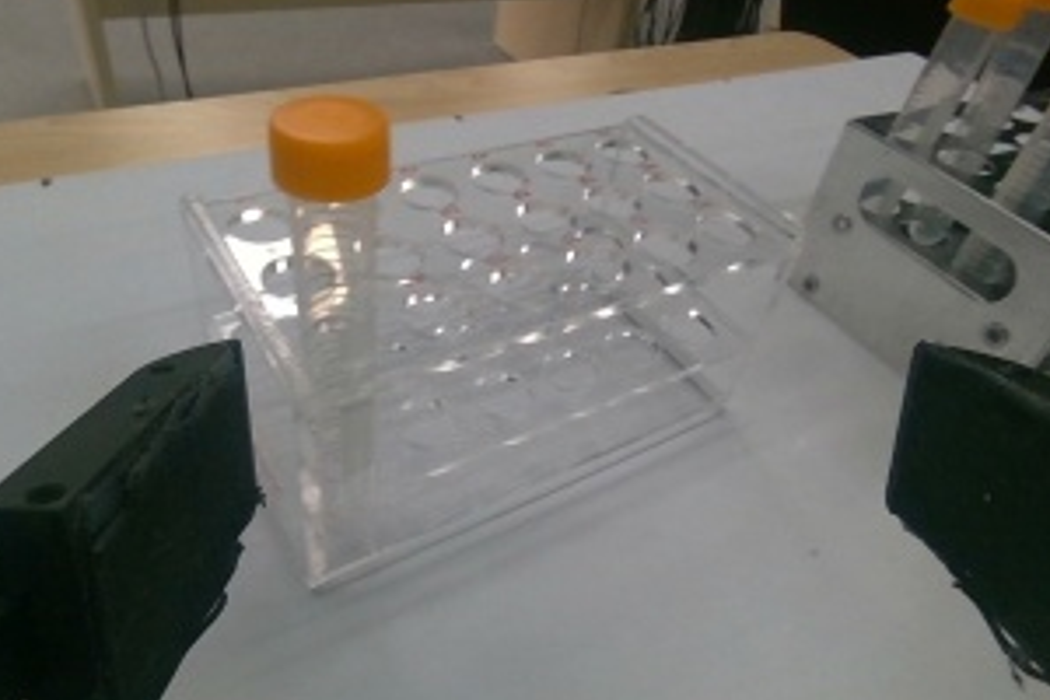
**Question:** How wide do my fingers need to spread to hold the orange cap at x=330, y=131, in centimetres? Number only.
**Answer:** 1.9

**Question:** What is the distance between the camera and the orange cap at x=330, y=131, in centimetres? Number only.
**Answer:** 12.6

